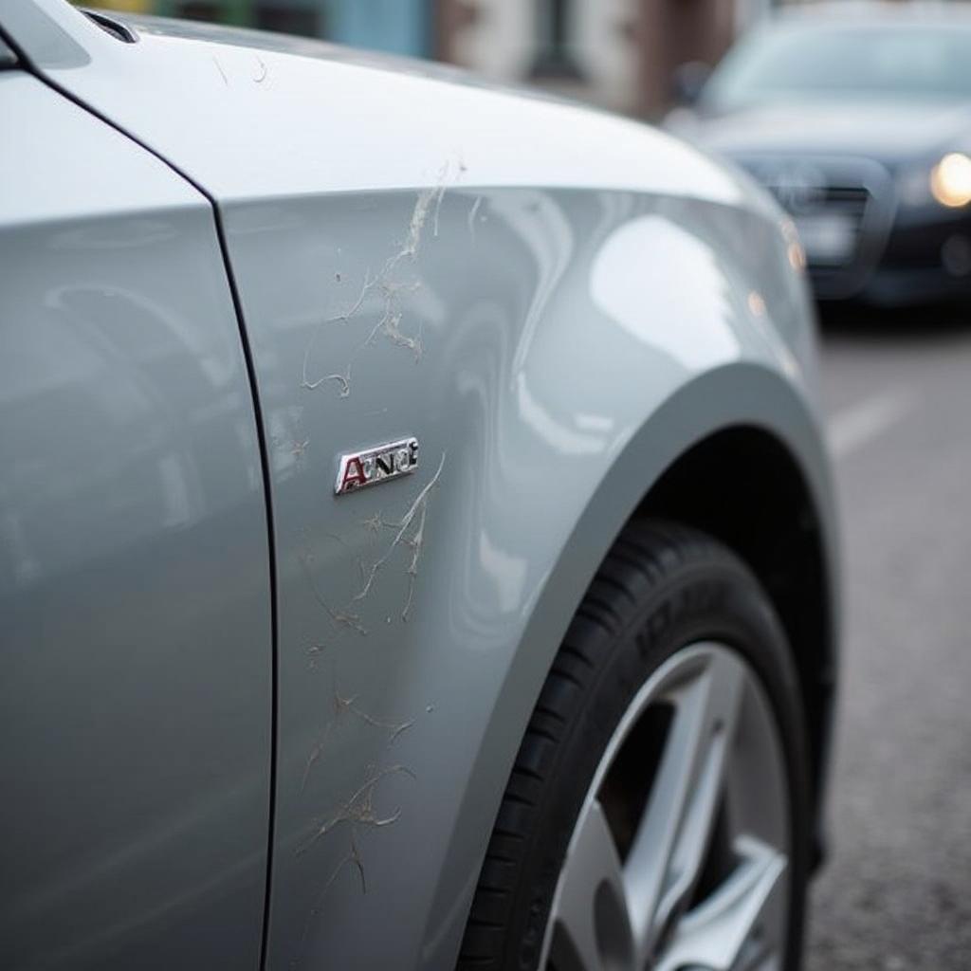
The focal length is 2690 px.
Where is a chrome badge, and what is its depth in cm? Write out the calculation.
Pixel: (376, 466)
Endpoints: (334, 485), (417, 449)
Span in pixels = √((417 - 334)² + (485 - 449)²) = 90 px
Actual span ≈ 7.0 cm
Depth = focal length × actual span / span in pixels = 2690 × 7.0 / 90 = 209.2 cm
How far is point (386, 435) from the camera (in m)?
2.097
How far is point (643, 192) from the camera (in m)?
2.520
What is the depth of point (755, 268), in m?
2.762
